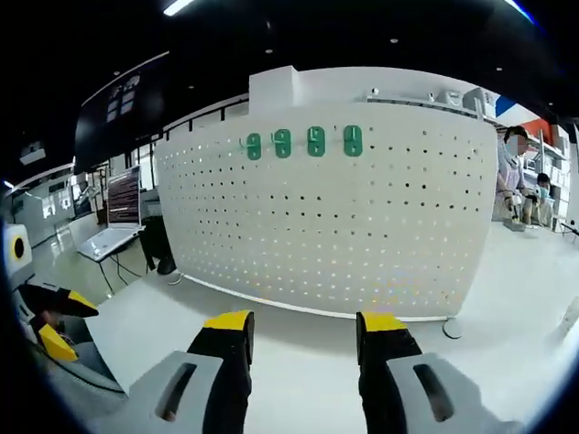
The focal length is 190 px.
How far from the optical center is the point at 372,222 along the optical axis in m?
0.264

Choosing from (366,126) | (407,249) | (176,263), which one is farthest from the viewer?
(176,263)

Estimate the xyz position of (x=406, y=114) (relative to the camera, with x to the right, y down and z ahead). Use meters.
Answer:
(0.156, -0.141, 0.202)

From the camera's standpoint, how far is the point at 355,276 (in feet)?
0.981

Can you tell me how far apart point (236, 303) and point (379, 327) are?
378 mm

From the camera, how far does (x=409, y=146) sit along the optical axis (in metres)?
0.214

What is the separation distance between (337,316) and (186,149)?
1.502 ft

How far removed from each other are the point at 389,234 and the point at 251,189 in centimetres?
23.2

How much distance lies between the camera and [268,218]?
0.324m

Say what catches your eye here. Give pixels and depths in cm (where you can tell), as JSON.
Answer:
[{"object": "plate", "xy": [336, 217], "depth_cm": 28.2}, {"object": "laptop", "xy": [121, 212]}]

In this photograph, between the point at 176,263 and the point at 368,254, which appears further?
the point at 176,263

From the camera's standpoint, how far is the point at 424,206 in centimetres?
22.8

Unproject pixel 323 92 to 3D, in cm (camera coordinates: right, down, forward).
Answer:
(47.1, -181.7, 238.2)

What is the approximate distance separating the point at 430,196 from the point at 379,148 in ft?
0.327

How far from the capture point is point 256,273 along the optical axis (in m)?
0.373

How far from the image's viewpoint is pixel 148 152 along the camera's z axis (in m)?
4.674

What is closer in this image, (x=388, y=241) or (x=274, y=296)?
(x=388, y=241)

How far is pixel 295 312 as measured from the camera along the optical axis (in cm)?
35.7
